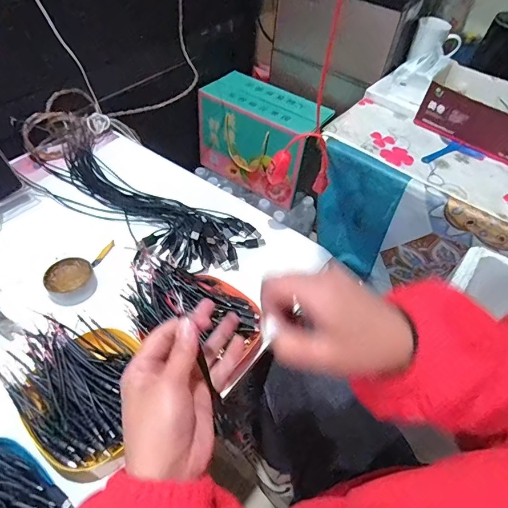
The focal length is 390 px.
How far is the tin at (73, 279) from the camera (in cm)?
54.7
